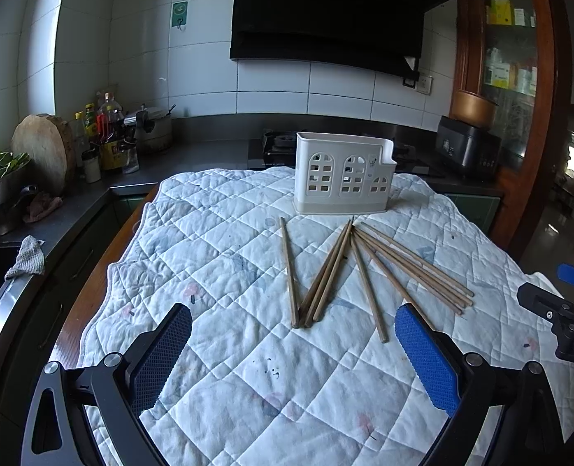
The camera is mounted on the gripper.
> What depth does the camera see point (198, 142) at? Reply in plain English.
Somewhere near 103.9 cm.
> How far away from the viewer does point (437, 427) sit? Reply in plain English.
Close to 15.0 cm.
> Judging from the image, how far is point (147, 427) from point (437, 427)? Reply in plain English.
26.2 cm
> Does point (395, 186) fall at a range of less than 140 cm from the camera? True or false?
true
